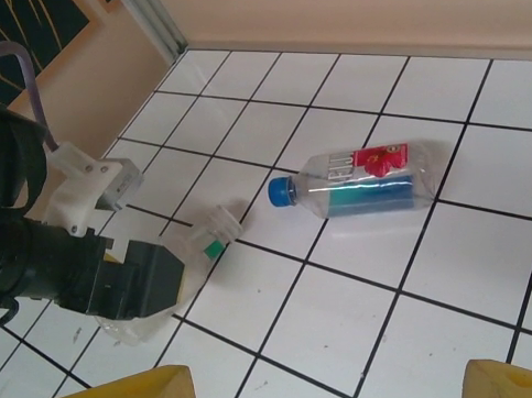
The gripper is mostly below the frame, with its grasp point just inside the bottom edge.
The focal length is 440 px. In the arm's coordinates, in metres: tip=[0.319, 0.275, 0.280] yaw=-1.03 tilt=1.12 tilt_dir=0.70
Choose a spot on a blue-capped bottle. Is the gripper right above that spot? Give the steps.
Blue-capped bottle: pixel (361, 183)
Spot straight below the gripper: below the picture
Error right in the picture ~ -0.029 m
Error up in the picture ~ 0.243 m
Picture right, in the arm's axes = (cos(yaw), sin(yaw)) = (cos(-1.03), sin(-1.03)) = (0.515, -0.857)
Picture up, in the arm's axes = (-sin(yaw), cos(yaw)) = (0.857, 0.515)
Move = error right * picture right + error up * picture up = -0.029 * (0.515, -0.857) + 0.243 * (0.857, 0.515) = (0.193, 0.150) m
Goal = tip + move = (0.319, 0.275) + (0.193, 0.150) = (0.512, 0.425) m
Distance to move = sqrt(0.193**2 + 0.150**2) = 0.244 m
Lined up (within 0.02 m)? 0.244 >= 0.02, so no
